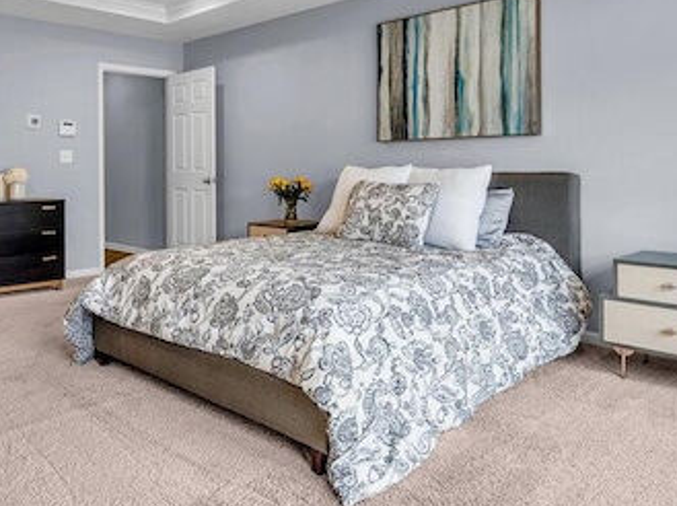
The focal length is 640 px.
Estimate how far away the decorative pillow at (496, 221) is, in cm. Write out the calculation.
Endpoints: (502, 188), (487, 247)
Physical span ~ 35.1 cm
Span in the image = sqrt((502 - 487)**2 + (247 - 188)**2) = 61 px
Depth = focal length * physical span / span in the image = 640 * 35.1 / 61 = 368.3 cm
